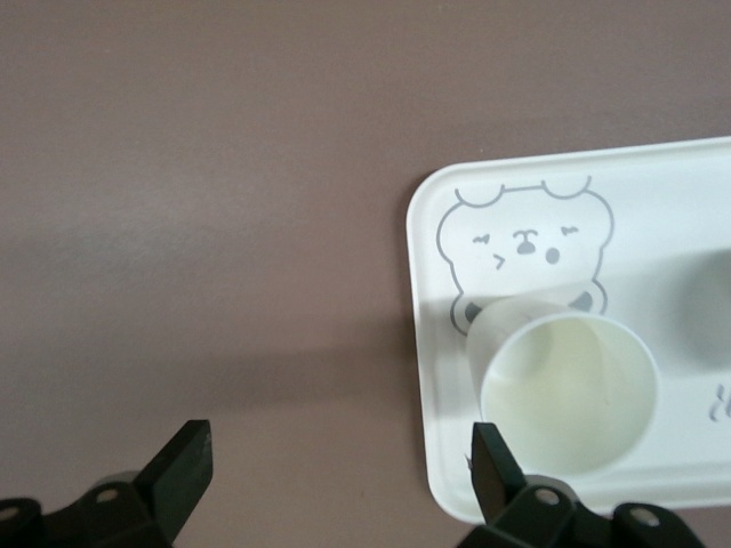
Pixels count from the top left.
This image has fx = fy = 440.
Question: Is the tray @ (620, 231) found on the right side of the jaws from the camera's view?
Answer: yes

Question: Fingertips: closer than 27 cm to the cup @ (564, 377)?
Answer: yes

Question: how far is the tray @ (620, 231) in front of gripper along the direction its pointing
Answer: The forward offset of the tray @ (620, 231) from the gripper's fingertips along the tool axis is 104 mm.

